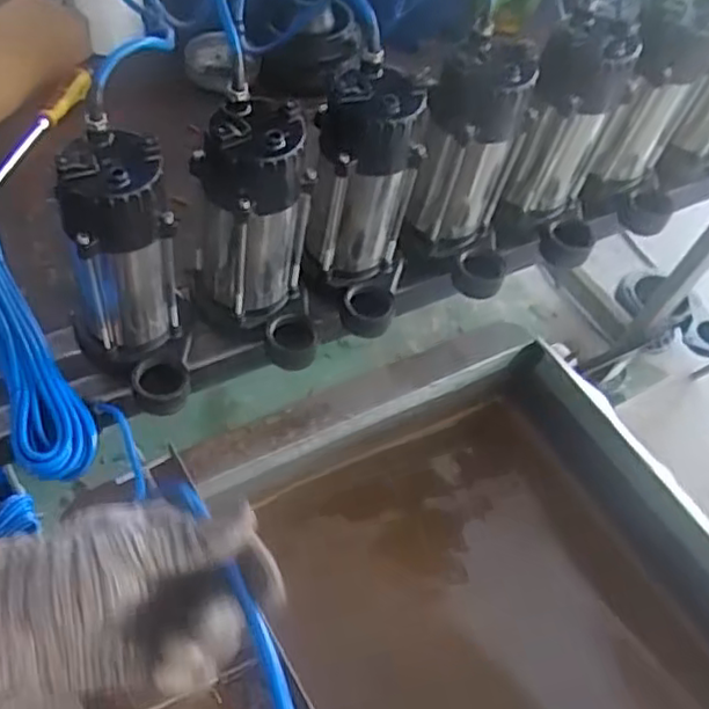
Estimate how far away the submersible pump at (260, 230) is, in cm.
70.2
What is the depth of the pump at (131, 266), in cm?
67.6
